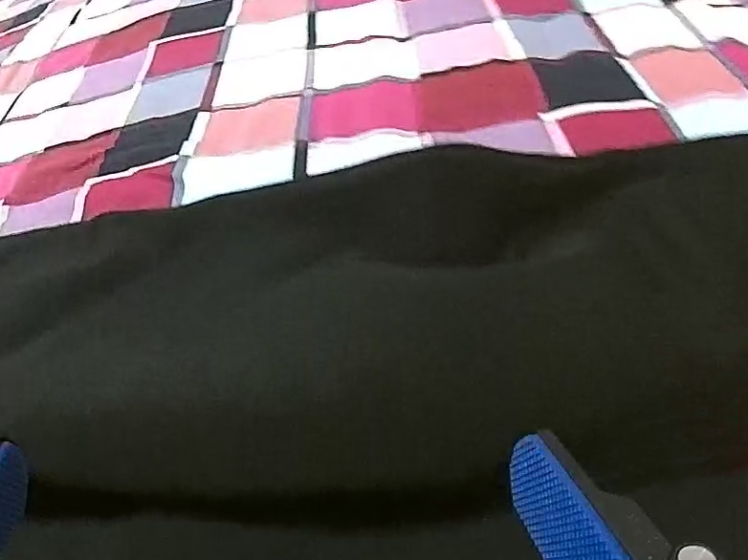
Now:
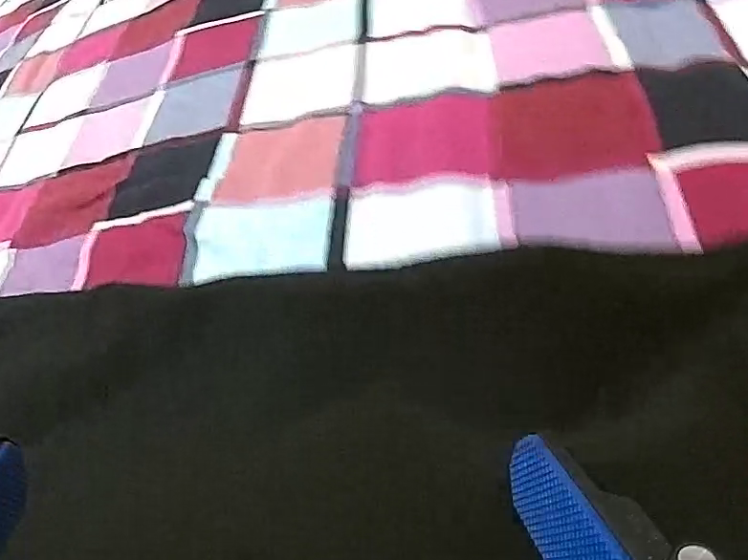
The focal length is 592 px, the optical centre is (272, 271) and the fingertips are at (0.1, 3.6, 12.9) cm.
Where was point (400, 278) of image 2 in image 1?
[353, 176]
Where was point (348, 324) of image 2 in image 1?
[315, 210]
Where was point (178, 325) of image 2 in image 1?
[170, 238]
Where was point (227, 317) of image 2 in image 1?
[216, 220]
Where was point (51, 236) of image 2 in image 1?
[44, 193]
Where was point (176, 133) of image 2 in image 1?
[155, 114]
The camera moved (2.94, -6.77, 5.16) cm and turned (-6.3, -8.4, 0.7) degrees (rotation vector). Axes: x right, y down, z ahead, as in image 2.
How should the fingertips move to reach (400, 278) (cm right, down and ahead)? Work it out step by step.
Same point in image 1: (353, 176)
Lens distortion: small
Corrected for the turn = (353, 176) rotated by (6.3, 8.4, -0.7) degrees = (446, 102)
Disparity in y = 102 - 278 = -176 px
Pixels from centre = 102 - 271 = -169 px
Depth = (focal length * move down - pixels from centre * move ahead) / disparity = (592 * (-6.77) - (-169) * 5.16) / (-176) = (-4007.84 - (-872.04)) / (-176) = -3135.8 / (-176) = 17.8 cm
Right of the camera = (x - centre x) * depth / focal length = (400 - 272) * 17.8 / 592 = 3.8 cm
Down from the camera = (y - centre y) * depth / focal length = (278 - 271) * 17.8 / 592 = 0.2 cm
From the fingertips = (right, down, depth) - fingertips = (3.8, 0.2, 17.8) - (0.1, 3.6, 12.9) = (3.7, -3.4, 4.9) cm
Between the fingers? no
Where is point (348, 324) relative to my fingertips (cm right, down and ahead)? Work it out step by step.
Same point in image 1: (315, 210)
Lens distortion: small
Corrected for the turn = (315, 210) rotated by (6.3, 8.4, -0.7) degrees = (404, 140)
Disparity in y = 140 - 324 = -184 px
Pixels from centre = 140 - 271 = -131 px
Depth = (focal length * move down - pixels from centre * move ahead) / disparity = (592 * (-6.77) - (-131) * 5.16) / (-184) = (-4007.84 - (-675.96)) / (-184) = -3331.88 / (-184) = 18.1 cm
Right of the camera = (x - centre x) * depth / focal length = (348 - 272) * 18.1 / 592 = 2.3 cm
Down from the camera = (y - centre y) * depth / focal length = (324 - 271) * 18.1 / 592 = 1.6 cm
From the fingertips = (right, down, depth) - fingertips = (2.3, 1.6, 18.1) - (0.1, 3.6, 12.9) = (2.2, -2.0, 5.2) cm
Between the fingers? no
